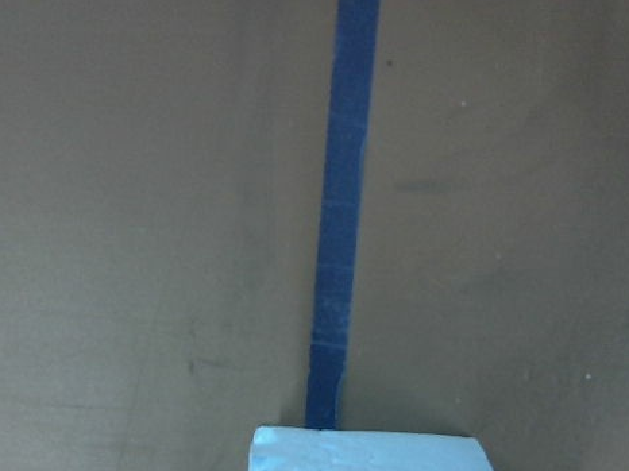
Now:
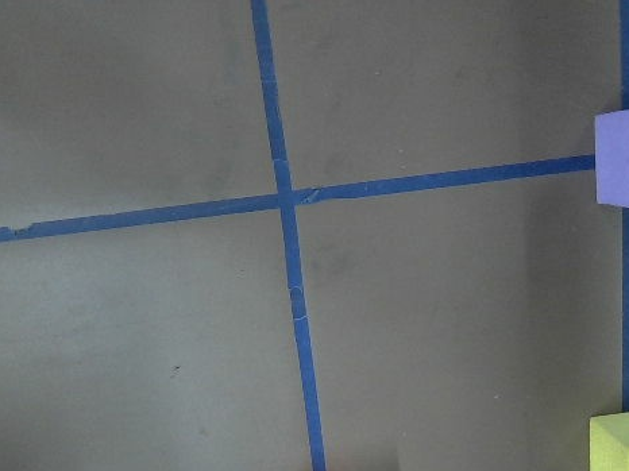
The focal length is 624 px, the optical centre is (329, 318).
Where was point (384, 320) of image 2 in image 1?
out of view
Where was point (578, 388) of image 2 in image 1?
out of view
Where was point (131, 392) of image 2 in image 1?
out of view
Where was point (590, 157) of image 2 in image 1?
out of view
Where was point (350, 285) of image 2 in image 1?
out of view
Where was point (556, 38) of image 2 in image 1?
out of view
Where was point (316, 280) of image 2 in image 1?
out of view
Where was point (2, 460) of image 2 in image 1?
out of view
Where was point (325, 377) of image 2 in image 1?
out of view
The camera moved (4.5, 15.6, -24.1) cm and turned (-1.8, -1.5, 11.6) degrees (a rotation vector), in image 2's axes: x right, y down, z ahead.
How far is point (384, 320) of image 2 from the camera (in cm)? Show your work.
In image 1: out of view, so can't triangulate
Depth ≈ 44.9 cm
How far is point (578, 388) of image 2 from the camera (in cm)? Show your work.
In image 1: out of view, so can't triangulate
Depth ≈ 46.6 cm
